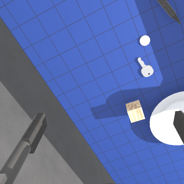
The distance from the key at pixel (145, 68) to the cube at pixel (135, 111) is 9 centimeters.
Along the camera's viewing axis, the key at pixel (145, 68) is 36 centimeters out.
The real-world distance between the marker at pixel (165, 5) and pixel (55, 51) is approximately 22 centimeters.
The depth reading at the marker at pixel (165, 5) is 30 centimeters.
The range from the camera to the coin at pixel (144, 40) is 34 centimeters.
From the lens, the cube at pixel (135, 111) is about 38 centimeters away.
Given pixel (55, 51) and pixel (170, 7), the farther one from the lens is pixel (55, 51).
